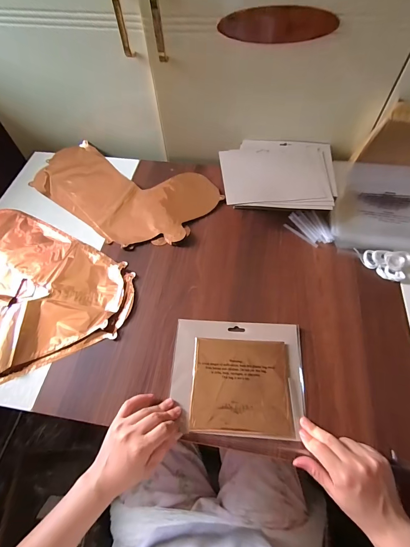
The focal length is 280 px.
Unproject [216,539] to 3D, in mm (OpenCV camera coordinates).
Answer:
(16, 352, 371)

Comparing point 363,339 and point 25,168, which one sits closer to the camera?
point 363,339

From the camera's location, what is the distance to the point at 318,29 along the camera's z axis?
465 millimetres

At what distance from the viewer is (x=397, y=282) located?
1.621ft

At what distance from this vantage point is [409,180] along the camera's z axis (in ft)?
2.020

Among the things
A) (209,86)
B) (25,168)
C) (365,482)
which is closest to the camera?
(365,482)

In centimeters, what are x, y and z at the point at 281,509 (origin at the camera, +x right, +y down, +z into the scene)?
(12.4, 37.9, 45.1)

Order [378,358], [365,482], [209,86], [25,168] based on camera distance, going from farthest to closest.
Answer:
[25,168] → [209,86] → [378,358] → [365,482]

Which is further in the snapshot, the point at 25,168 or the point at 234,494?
the point at 25,168

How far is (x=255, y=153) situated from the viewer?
617 millimetres

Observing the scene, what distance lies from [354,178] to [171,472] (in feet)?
2.376

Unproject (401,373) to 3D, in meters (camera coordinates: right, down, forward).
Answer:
(0.296, 0.151, 0.423)

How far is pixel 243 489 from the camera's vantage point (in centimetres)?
47.8

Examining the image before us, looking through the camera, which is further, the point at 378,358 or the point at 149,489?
the point at 149,489

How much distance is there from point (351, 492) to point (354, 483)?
0.011 m

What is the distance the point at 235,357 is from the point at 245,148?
46.1cm

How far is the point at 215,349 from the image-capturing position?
0.443m

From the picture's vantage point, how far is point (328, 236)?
0.545 meters

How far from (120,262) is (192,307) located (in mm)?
165

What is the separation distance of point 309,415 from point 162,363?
0.228m

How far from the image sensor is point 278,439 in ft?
1.252

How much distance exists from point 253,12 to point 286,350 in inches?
21.51

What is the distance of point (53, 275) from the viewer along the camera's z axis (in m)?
0.528
